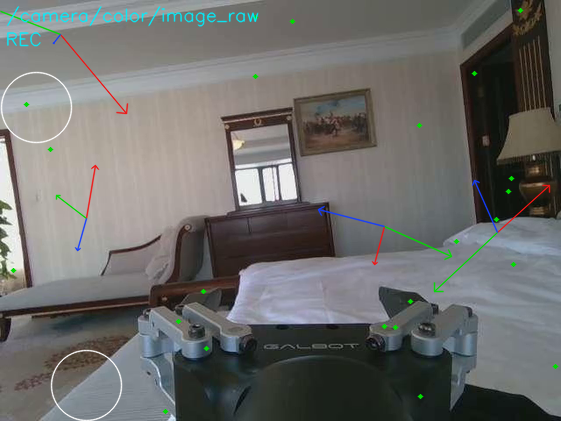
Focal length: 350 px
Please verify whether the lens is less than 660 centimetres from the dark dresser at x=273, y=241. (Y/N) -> Y
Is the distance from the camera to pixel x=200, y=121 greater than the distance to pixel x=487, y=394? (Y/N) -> Y
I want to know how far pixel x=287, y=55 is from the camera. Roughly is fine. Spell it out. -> three hundred sixty-three centimetres
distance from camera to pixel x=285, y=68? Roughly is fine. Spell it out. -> three hundred sixty-three centimetres
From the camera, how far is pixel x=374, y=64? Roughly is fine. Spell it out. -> three hundred sixty-one centimetres
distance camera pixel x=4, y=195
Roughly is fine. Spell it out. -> three hundred eighty-two centimetres
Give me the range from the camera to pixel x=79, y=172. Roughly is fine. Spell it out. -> three hundred seventy-two centimetres
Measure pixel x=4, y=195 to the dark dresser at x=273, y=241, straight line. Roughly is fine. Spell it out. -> three hundred ten centimetres
